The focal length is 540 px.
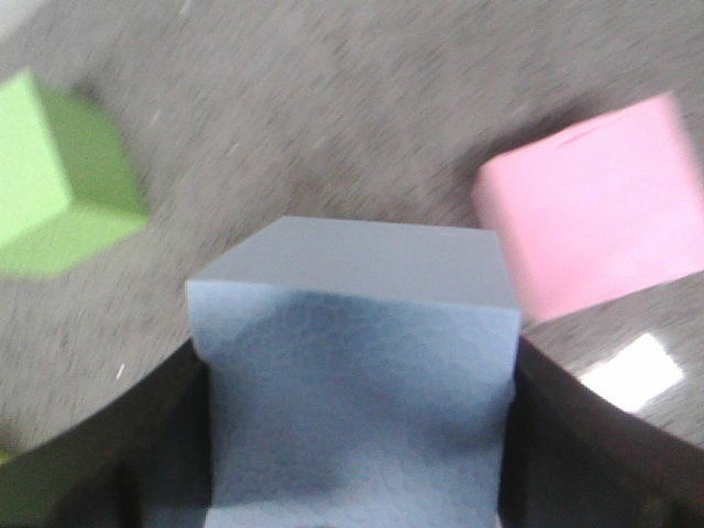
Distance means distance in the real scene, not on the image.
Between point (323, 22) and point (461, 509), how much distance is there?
24.1cm

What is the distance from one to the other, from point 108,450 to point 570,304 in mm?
158

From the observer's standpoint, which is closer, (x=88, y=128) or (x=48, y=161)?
(x=48, y=161)

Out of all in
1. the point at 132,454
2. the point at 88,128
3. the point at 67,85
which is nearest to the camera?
the point at 132,454

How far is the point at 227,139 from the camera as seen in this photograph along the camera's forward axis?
0.281 meters

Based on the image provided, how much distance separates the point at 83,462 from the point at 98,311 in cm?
23.8

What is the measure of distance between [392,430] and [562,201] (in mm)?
125

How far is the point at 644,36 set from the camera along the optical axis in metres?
0.246

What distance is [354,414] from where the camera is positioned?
9.5 centimetres

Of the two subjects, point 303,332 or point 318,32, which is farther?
point 318,32

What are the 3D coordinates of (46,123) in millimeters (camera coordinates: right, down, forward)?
(-132, -50, 234)

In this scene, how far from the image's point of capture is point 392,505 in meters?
0.098

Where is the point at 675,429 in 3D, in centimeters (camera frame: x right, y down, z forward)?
(13.8, 8.1, 23.2)

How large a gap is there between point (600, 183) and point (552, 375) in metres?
0.117

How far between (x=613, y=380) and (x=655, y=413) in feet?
0.069

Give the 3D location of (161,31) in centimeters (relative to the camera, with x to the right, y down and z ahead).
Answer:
(-10.3, -11.2, 29.3)

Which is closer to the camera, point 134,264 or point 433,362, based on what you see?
point 433,362

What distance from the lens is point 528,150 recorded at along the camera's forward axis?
194mm

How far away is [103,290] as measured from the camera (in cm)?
28.5

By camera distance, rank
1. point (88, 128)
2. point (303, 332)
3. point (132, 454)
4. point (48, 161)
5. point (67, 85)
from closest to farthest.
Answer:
point (132, 454) < point (303, 332) < point (48, 161) < point (88, 128) < point (67, 85)

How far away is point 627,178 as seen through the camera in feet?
0.613

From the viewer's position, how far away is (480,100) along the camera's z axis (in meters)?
0.257

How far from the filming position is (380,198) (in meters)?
0.263
